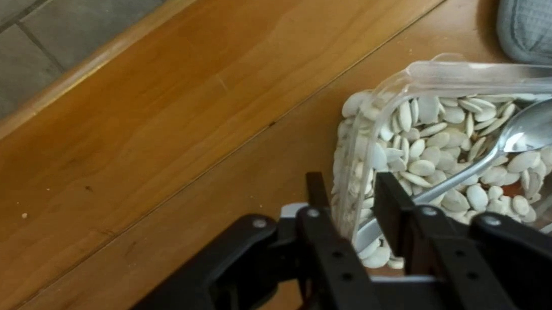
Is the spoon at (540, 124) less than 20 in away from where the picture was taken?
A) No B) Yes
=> B
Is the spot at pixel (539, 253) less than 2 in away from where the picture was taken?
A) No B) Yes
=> A
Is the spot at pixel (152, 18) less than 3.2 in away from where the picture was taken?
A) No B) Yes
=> A
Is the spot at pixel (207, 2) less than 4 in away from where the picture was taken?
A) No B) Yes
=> A
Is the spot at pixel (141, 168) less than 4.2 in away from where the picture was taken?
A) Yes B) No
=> B
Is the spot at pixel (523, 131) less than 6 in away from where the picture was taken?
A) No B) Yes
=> A
